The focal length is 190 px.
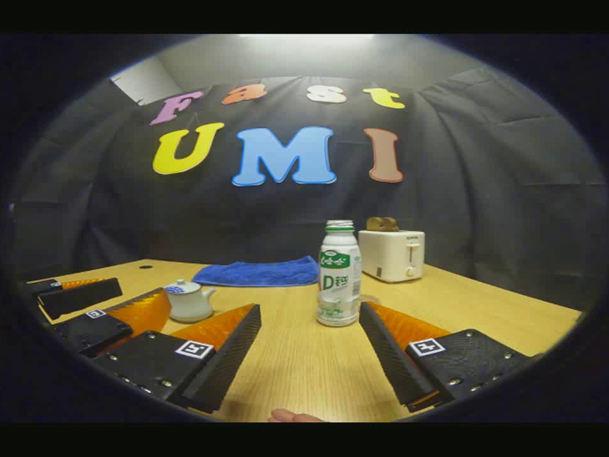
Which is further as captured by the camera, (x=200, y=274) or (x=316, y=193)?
(x=316, y=193)

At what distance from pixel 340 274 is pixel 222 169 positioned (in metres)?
0.630

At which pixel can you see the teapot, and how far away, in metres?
(189, 299), 0.231 metres

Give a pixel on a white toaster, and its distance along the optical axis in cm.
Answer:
[391, 255], 46.6 cm

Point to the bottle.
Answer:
[339,279]

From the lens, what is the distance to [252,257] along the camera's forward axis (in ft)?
2.214

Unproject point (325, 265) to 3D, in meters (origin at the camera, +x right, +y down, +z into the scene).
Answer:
(0.029, 0.058, 0.263)

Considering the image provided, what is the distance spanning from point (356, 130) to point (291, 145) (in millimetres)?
282

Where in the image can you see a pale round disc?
(370, 298)

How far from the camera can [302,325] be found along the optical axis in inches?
10.33

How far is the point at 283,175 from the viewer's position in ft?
2.162

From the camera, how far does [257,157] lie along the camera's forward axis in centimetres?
65.1

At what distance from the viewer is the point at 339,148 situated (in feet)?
2.183

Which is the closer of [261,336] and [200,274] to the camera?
[261,336]

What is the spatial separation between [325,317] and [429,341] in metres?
0.220

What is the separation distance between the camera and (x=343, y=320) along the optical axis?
254mm

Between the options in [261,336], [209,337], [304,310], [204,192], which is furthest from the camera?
[204,192]

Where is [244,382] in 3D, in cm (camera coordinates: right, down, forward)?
(-6.1, 18.0, 12.4)

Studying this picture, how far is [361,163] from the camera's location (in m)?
0.671

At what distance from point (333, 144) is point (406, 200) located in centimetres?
38.1

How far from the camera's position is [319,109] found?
0.653 meters
